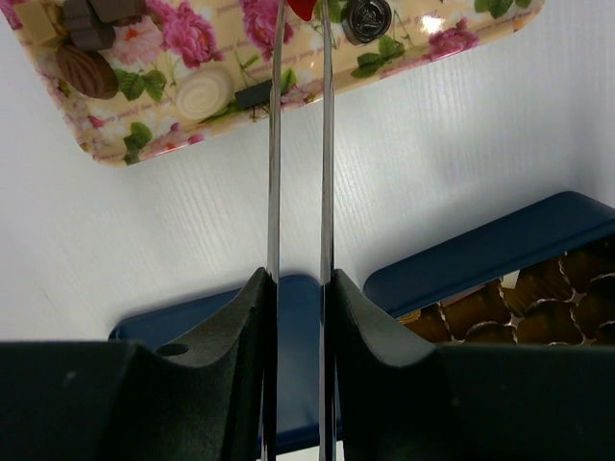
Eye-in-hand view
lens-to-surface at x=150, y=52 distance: 22.8 centimeters
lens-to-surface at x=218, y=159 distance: 25.8 centimeters
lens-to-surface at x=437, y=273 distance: 26.0 centimeters
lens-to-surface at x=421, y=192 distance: 27.2 centimeters
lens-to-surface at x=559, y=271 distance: 25.5 centimeters
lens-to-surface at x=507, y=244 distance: 25.2 centimeters
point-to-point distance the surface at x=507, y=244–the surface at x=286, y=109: 17.0 centimeters
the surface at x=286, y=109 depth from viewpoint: 23.1 centimeters
